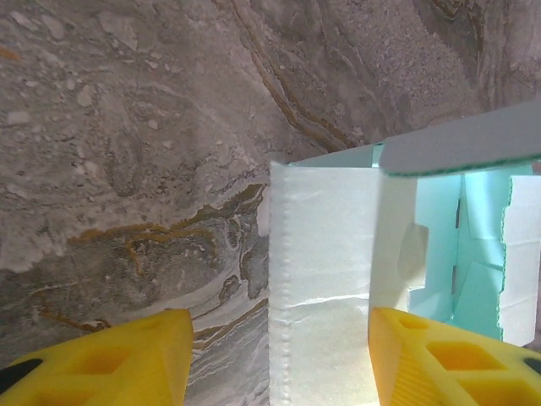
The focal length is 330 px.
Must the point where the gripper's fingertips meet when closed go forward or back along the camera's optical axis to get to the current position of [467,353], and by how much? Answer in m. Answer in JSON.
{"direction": "back", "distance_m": 0.024}

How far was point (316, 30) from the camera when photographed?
13.2 centimetres

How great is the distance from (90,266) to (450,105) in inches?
8.32

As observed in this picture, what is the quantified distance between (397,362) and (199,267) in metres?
0.066

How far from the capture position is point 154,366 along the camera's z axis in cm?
6.8

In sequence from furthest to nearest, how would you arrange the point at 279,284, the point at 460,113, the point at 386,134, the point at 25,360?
the point at 460,113 > the point at 386,134 > the point at 279,284 > the point at 25,360

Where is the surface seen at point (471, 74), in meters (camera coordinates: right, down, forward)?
(0.130, -0.085, 0.217)

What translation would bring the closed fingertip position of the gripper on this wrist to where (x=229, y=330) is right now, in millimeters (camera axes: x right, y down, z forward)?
(-18, 11, 26)

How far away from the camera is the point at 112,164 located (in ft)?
0.300

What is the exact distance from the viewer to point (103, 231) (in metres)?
0.091

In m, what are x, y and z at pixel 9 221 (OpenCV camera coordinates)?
(-0.064, 0.004, 0.079)

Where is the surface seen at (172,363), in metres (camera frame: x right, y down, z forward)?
(-0.024, 0.038, 0.078)

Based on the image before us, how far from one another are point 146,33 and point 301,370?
10.3 centimetres

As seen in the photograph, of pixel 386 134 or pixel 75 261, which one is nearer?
pixel 75 261

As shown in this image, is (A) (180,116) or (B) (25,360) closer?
(B) (25,360)

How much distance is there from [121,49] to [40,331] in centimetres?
7.8

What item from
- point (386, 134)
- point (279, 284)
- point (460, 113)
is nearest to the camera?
point (279, 284)

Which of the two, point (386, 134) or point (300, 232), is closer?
point (300, 232)

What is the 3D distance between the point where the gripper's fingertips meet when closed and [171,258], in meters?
0.040

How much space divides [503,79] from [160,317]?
11.43 inches

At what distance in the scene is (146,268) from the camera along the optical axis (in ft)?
0.326

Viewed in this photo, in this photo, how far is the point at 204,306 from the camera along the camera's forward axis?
4.42 inches

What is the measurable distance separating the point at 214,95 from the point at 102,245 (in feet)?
0.188

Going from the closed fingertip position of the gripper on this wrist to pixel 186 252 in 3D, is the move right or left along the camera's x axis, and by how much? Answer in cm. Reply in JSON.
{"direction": "left", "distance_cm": 3.0}

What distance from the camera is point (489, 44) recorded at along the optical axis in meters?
0.230

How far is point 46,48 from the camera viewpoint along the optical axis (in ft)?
0.263

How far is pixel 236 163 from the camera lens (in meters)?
0.115
